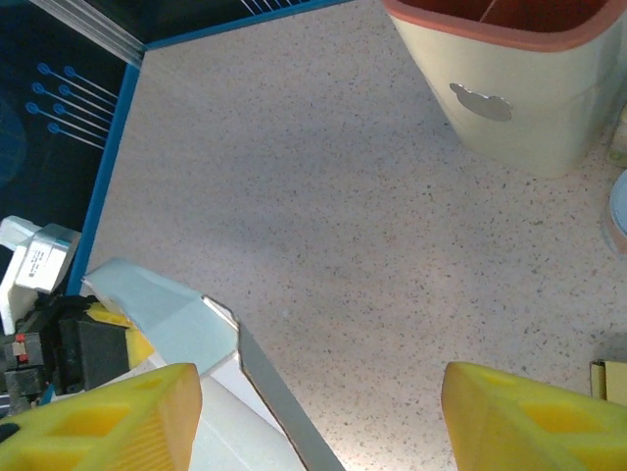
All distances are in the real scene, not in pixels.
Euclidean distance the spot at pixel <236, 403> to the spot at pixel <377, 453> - 17 cm
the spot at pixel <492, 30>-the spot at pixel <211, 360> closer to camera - The spot at pixel <211, 360>
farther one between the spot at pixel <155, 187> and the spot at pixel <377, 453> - The spot at pixel <155, 187>
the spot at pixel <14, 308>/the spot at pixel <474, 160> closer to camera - The spot at pixel <14, 308>
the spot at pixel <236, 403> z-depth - 29 cm
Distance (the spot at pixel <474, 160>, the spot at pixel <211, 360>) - 34 cm
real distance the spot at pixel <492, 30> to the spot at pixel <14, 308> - 34 cm
